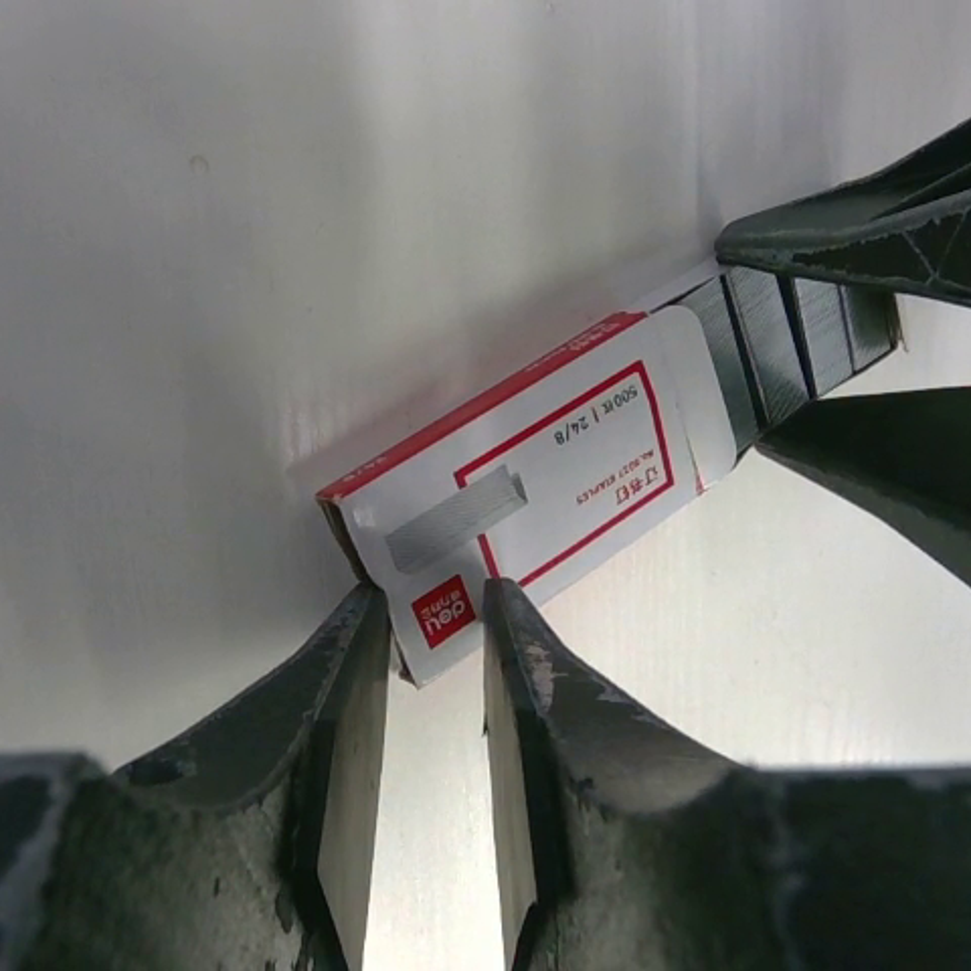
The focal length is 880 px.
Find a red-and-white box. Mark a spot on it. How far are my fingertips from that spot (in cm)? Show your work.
Where the fingertips would meet: at (430, 598), depth ~ 14.9 cm
Red-and-white box: at (514, 494), depth ~ 14.7 cm
Ahead = object depth - fingertip depth = 14.7 - 14.9 = -0.2 cm
Right of the fingertips ~ 1.4 cm
Down from the fingertips ~ -1.8 cm
Distance = sqrt(ahead**2 + right**2 + down**2) = sqrt((-0.2)**2 + 1.4**2 + (-1.8)**2) = 2.3 cm
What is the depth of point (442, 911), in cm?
17.3
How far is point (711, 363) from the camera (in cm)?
16.4
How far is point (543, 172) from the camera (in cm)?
14.9
